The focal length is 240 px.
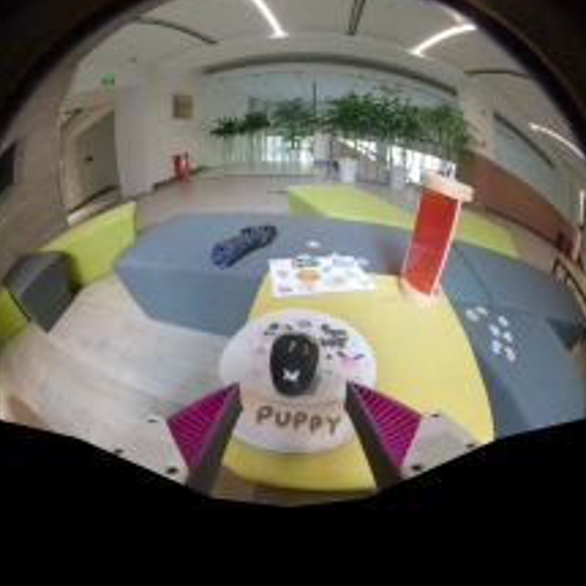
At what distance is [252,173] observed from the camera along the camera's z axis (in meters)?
4.421

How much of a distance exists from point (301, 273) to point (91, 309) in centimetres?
130.0

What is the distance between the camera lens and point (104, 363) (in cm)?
74.5

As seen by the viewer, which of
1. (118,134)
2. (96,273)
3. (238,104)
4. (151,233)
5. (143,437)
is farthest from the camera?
(238,104)

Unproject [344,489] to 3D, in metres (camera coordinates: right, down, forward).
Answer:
(0.068, 0.253, 0.220)

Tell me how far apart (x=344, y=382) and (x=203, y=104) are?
22.188ft

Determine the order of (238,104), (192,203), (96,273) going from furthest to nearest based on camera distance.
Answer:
1. (238,104)
2. (192,203)
3. (96,273)

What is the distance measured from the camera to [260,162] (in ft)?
18.347

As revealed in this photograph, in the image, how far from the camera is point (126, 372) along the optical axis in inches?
28.97

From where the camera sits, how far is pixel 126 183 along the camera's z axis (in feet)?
12.009

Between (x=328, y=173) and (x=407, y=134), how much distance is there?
6.267ft

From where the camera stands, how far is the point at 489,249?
853mm

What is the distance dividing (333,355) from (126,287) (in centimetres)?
87.4

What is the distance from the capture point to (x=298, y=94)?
190.49 inches

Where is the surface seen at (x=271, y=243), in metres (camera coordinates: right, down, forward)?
(-0.069, -0.157, 0.749)

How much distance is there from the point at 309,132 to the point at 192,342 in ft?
19.488

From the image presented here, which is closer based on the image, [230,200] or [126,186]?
[230,200]

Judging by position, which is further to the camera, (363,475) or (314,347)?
(314,347)

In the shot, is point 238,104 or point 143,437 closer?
point 143,437

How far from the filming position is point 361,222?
931 millimetres

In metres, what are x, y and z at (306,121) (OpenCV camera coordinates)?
(0.358, -4.275, 4.803)

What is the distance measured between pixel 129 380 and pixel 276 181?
12.132 feet

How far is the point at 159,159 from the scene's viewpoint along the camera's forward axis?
12.122 feet
